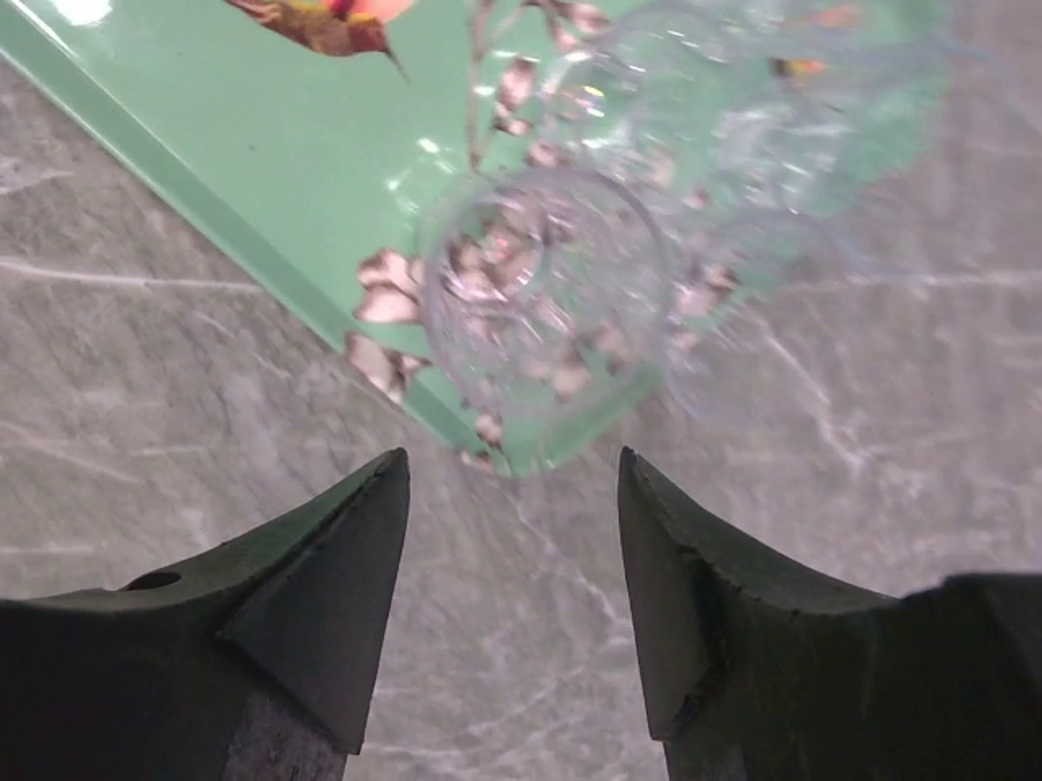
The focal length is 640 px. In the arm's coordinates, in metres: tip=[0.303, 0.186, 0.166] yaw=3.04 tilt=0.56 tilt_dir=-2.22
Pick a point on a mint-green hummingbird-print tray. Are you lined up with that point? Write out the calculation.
Mint-green hummingbird-print tray: pixel (305, 158)
Where the gripper would land: (416, 297)
Offset right in the image ≈ -0.039 m
Offset up in the image ≈ 0.059 m
Image right, in the arm's axes = (cos(yaw), sin(yaw)) = (cos(3.04), sin(3.04)) = (-0.995, 0.101)
Image up, in the arm's axes = (-sin(yaw), cos(yaw)) = (-0.101, -0.995)
Move = offset right · image right + offset up · image up = -0.039 · (-0.995, 0.101) + 0.059 · (-0.101, -0.995) = (0.033, -0.063) m
Goal = tip + move = (0.303, 0.186) + (0.033, -0.063) = (0.336, 0.123) m
Distance to move = √(0.033² + (-0.063)²) = 0.071 m
Lined up (within 0.02 m)? 0.071 ≥ 0.02, so no
